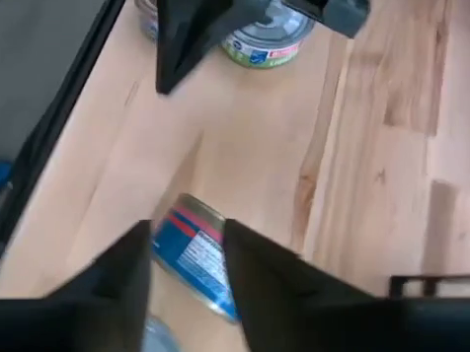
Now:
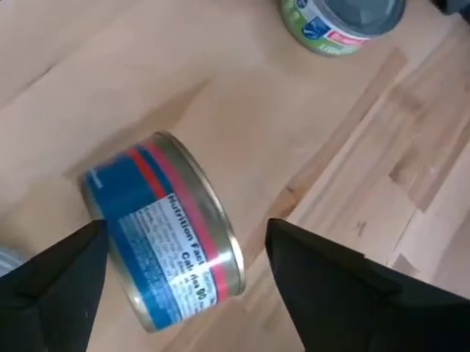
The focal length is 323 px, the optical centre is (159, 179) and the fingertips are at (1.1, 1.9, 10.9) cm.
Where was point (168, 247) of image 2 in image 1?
[212, 264]
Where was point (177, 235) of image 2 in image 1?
[213, 253]
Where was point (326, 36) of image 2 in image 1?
[269, 57]
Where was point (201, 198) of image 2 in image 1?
[218, 225]
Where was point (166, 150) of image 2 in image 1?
[187, 203]
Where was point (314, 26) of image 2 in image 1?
[256, 55]
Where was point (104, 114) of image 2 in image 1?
[143, 195]
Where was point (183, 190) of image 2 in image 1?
[205, 225]
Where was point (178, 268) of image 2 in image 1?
[224, 273]
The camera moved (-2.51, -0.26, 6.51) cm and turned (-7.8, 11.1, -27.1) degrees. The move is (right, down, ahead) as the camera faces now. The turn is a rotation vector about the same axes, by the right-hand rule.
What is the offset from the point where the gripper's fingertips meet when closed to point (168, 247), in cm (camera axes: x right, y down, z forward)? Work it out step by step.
Same point in image 1: (212, 264)
Lens distortion: small
Without the rotation = (212, 264) rotated by (7.8, -11.1, 27.1) degrees = (118, 220)
Parallax in x = 118 - 168 = -50 px
Pixels from centre = 118 - 159 = -41 px
Depth = (focal length · move right - pixels from centre · move ahead) / parallax = (323 · (-2.51) - (-41) · 6.51) / (-50) = (-810.73 - (-266.91)) / (-50) = -543.82 / (-50) = 10.9 cm
Right of the camera = (x - centre x) · depth / focal length = (168 - 159) · 10.9 / 323 = 0.3 cm
Down from the camera = (y - centre y) · depth / focal length = (247 - 179) · 10.9 / 323 = 2.3 cm
Offset = (right, down, depth) - fingertips = (0.3, 2.3, 10.9) - (1.1, 1.9, 10.9) = (-0.8, 0.4, 0.0) cm
Between the fingers? yes
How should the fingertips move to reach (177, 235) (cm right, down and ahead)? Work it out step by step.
Same point in image 1: (213, 253)
Lens distortion: small
Without the rotation = (213, 253) rotated by (7.8, -11.1, 27.1) degrees = (123, 211)
Parallax in x = 123 - 177 = -54 px
Pixels from centre = 123 - 159 = -36 px
Depth = (focal length · move right - pixels from centre · move ahead) / parallax = (323 · (-2.51) - (-36) · 6.51) / (-54) = (-810.73 - (-234.36)) / (-54) = -576.37 / (-54) = 10.7 cm
Right of the camera = (x - centre x) · depth / focal length = (177 - 159) · 10.7 / 323 = 0.6 cm
Down from the camera = (y - centre y) · depth / focal length = (235 - 179) · 10.7 / 323 = 1.9 cm
Offset = (right, down, depth) - fingertips = (0.6, 1.9, 10.7) - (1.1, 1.9, 10.9) = (-0.5, 0.0, -0.2) cm
Between the fingers? yes
